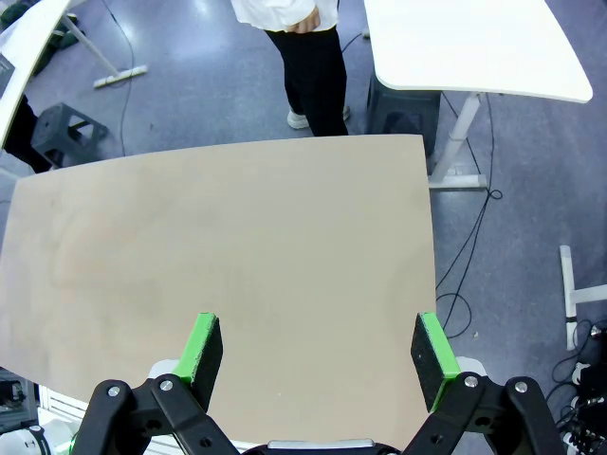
Compare the depth of the surface at (579, 111) and the white table at pixel (473, 44). Which is farther?
The surface at (579, 111)
How far is the surface at (301, 190) from where the picture was taken (inches)?
25.8 inches
which one closer to camera, the surface at (520, 96) or the surface at (137, 332)?
The surface at (137, 332)
Camera distance of the surface at (558, 27) (inches)?
26.4 inches
